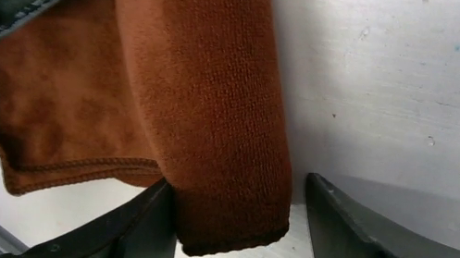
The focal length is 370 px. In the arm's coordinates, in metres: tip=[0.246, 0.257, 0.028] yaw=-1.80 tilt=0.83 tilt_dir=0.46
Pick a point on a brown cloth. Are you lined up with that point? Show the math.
Brown cloth: pixel (143, 79)
Spot straight below the gripper: (243, 181)
Gap right in the picture ≈ -0.027 m
Gap up in the picture ≈ 0.043 m
Picture right, in the arm's axes = (cos(yaw), sin(yaw)) = (cos(-1.80), sin(-1.80)) = (-0.227, -0.974)
Picture up, in the arm's axes = (-sin(yaw), cos(yaw)) = (0.974, -0.227)
Move = gap right × picture right + gap up × picture up = -0.027 × (-0.227, -0.974) + 0.043 × (0.974, -0.227) = (0.048, 0.017) m
New position = tip + move = (0.246, 0.257) + (0.048, 0.017) = (0.294, 0.274) m
Distance to move = √(0.048² + 0.017²) = 0.051 m
Lined up (within 0.02 m)? 0.051 ≥ 0.02, so no
